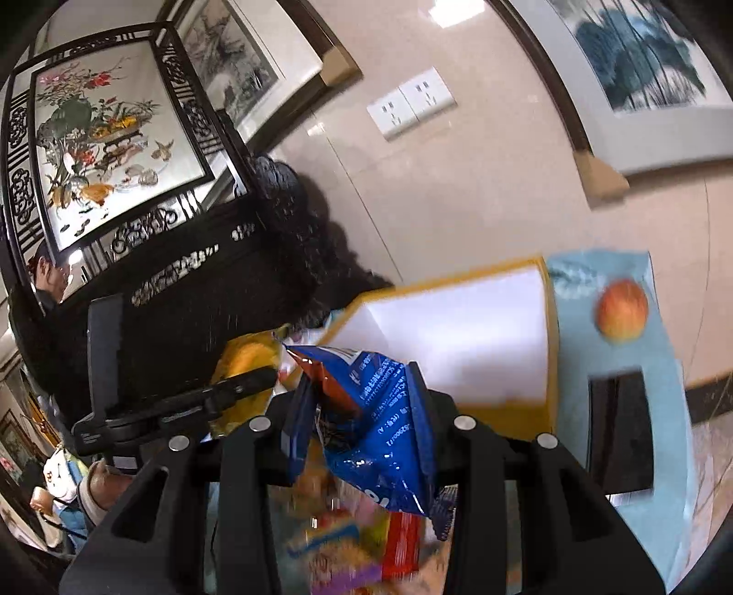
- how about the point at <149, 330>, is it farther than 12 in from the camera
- yes
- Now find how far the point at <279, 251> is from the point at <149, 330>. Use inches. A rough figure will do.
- approximately 15 in
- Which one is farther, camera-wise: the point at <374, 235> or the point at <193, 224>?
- the point at <374, 235>
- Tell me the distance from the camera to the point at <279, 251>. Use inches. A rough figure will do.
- approximately 27 in
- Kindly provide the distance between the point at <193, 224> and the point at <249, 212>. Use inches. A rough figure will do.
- approximately 6 in
